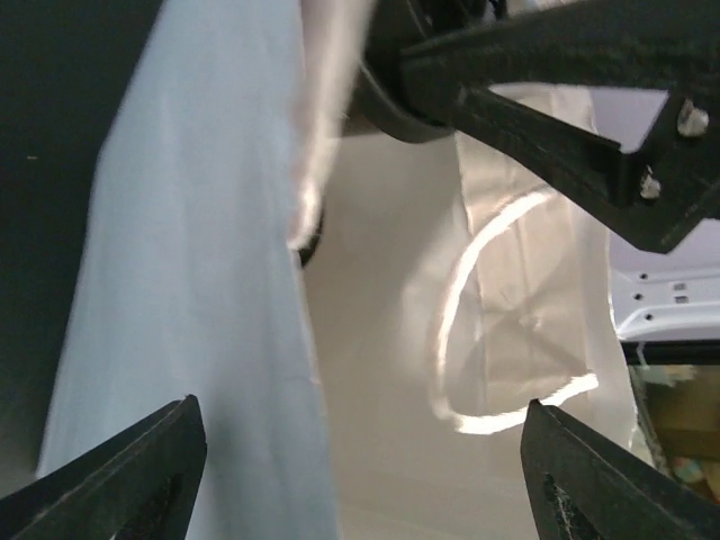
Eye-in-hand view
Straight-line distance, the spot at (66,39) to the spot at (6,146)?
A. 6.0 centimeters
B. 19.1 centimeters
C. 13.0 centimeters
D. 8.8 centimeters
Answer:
D. 8.8 centimeters
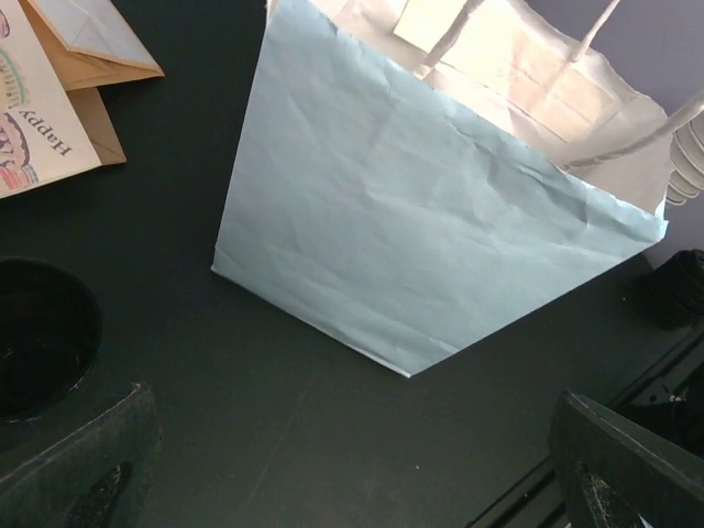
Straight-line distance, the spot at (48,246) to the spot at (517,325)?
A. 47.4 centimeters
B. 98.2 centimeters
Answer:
A. 47.4 centimeters
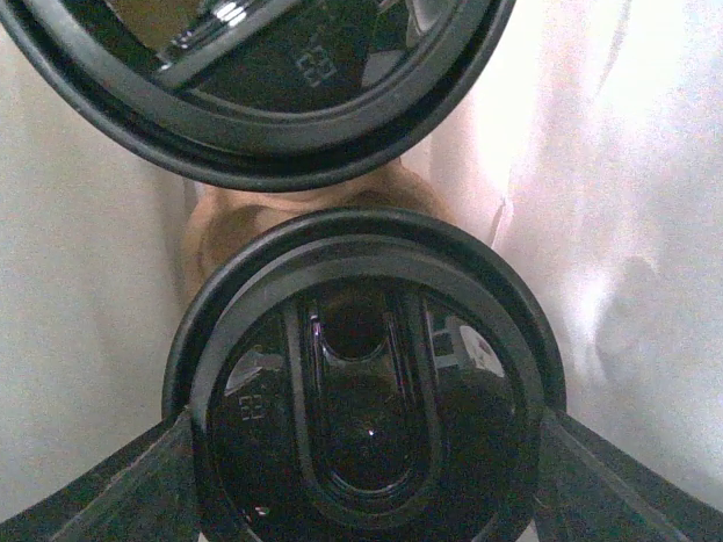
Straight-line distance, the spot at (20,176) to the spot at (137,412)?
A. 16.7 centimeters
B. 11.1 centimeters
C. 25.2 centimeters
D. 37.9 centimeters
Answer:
B. 11.1 centimeters
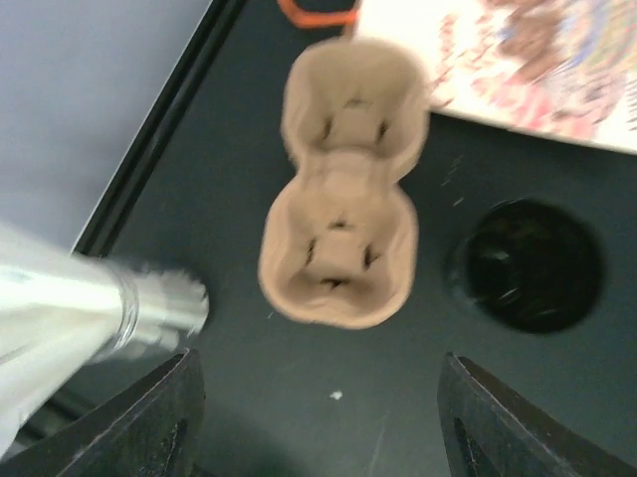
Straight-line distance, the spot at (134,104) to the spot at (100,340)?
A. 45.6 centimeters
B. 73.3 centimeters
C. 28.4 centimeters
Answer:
C. 28.4 centimeters
